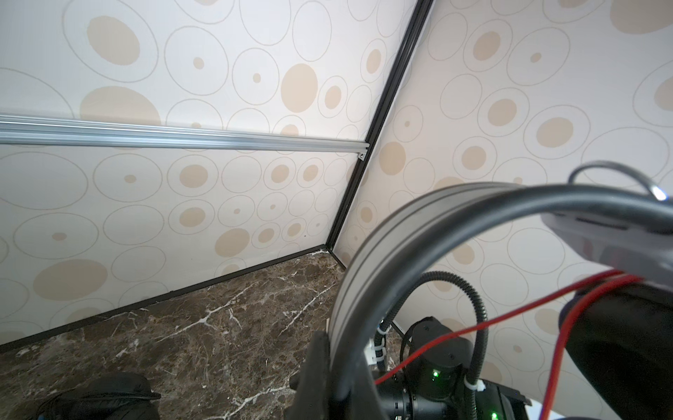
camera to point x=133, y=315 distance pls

56.8 cm

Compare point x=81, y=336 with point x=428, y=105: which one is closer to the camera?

point x=81, y=336

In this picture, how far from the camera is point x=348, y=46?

58.8 cm

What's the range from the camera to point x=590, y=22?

44.7 cm

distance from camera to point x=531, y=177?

53.9 cm

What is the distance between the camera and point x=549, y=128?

50.6 cm

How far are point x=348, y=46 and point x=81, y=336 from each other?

86.4 cm

